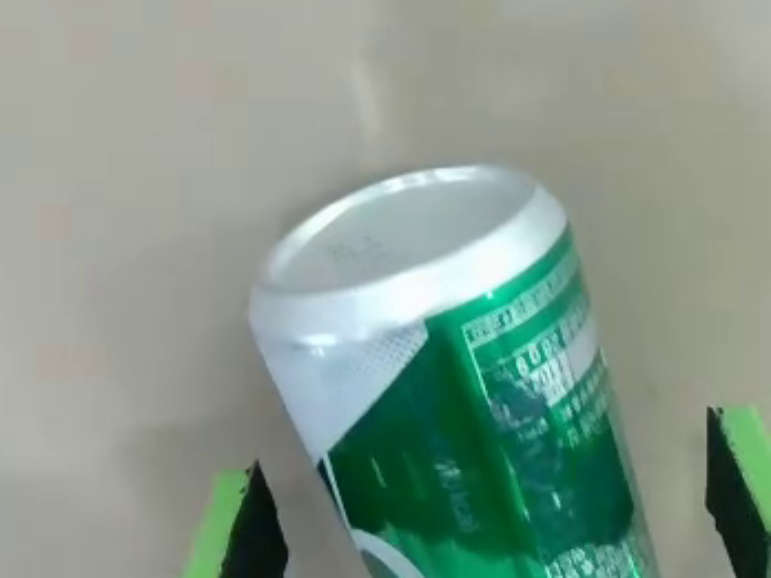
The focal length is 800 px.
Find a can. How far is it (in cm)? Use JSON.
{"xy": [419, 315], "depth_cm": 11.0}
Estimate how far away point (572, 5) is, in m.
0.141
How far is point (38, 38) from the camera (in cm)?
12.4
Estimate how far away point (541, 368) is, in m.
0.116
